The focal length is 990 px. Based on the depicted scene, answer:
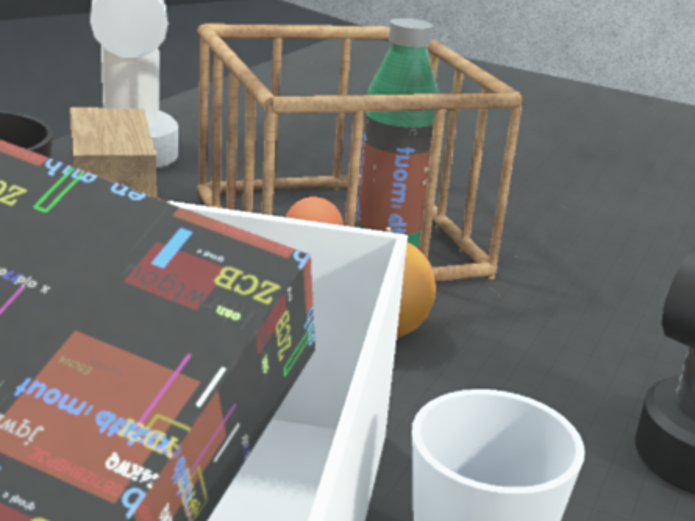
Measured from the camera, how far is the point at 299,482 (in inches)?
19.29

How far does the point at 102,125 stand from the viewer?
0.757 metres

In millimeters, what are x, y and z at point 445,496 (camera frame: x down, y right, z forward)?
(89, 37, 369)

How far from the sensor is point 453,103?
2.108 ft

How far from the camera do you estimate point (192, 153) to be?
903mm

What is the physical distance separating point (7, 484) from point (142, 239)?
10.3 cm

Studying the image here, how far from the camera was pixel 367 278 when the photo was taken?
49.1 centimetres

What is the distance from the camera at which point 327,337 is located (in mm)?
509

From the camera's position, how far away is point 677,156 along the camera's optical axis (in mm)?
1014

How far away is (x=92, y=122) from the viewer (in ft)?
2.498

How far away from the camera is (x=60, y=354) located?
0.334m

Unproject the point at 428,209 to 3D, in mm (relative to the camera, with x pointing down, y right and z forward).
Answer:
(-35, 56, 674)

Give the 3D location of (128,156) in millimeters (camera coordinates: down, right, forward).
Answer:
(-72, -152, 708)
